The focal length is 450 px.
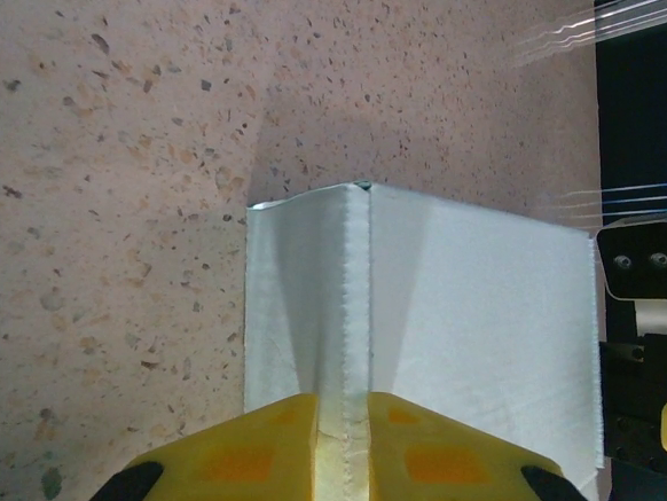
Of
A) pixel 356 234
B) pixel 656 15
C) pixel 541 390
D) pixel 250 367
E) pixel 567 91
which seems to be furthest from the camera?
pixel 656 15

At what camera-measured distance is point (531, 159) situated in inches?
13.67

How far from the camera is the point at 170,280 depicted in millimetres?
102

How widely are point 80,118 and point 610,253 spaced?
25.5cm

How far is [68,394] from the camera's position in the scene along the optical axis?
0.277ft

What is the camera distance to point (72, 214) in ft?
0.283

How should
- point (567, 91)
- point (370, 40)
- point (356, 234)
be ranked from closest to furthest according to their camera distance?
point (356, 234)
point (370, 40)
point (567, 91)

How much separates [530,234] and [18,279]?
132 millimetres

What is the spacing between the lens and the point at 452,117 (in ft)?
0.753

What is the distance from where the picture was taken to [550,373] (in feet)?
0.503

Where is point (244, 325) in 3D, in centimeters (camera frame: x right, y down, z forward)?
(-2.4, 2.0, 11.9)

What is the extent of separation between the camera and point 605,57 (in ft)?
2.244

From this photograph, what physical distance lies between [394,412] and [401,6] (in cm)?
17.6

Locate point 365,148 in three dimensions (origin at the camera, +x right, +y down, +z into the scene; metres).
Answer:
(0.012, -0.038, 0.166)

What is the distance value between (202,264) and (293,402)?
0.142 feet

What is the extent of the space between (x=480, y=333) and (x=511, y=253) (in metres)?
0.027

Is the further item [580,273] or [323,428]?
[580,273]

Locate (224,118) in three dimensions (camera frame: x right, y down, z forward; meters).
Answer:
(-0.028, -0.034, 0.116)

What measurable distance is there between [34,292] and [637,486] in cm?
83.0

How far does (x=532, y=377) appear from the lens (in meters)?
0.144

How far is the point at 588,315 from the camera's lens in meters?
0.174

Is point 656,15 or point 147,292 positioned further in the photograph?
point 656,15

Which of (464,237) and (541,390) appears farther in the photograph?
(541,390)
